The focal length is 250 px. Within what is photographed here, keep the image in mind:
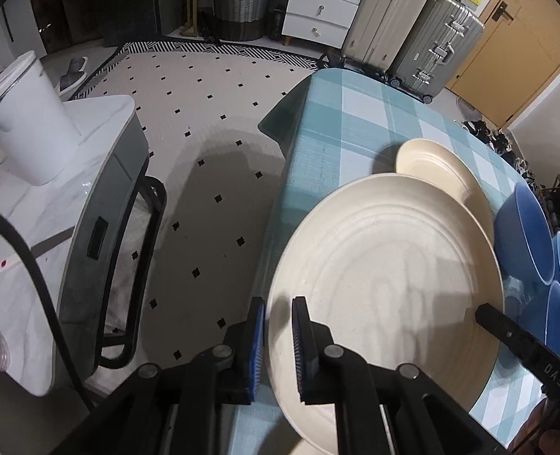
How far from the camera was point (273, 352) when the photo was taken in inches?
4.26

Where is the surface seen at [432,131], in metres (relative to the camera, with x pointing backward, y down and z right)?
(-0.347, -0.172, 0.268)

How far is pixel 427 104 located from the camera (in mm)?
1207

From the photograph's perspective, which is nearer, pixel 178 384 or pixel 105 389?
pixel 178 384

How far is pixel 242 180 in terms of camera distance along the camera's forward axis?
2.428 ft

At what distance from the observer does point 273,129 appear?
474 millimetres

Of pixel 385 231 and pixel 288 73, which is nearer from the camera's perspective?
pixel 385 231

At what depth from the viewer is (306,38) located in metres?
1.054

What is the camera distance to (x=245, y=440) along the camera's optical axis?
5.83 inches

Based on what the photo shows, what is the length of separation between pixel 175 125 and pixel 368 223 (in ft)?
2.817

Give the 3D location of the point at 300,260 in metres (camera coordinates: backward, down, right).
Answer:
(-0.137, 0.018, 0.012)

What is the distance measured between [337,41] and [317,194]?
1296 mm

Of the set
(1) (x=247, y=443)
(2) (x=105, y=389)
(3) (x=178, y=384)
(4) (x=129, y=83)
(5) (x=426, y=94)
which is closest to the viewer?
(3) (x=178, y=384)

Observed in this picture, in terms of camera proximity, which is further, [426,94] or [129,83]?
[426,94]

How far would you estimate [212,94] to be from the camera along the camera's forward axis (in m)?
0.879

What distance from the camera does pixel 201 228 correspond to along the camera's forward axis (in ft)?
2.168

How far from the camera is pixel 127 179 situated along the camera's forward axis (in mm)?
421

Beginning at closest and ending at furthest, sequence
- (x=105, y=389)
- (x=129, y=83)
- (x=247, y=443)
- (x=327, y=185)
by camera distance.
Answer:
1. (x=247, y=443)
2. (x=327, y=185)
3. (x=105, y=389)
4. (x=129, y=83)

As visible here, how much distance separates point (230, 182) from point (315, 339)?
0.691 m

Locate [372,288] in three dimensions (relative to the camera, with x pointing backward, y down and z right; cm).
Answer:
(-15.0, 4.0, 6.1)

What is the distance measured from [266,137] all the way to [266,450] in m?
0.850

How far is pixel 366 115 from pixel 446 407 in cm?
36.1

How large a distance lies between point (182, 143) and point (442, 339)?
33.77 inches
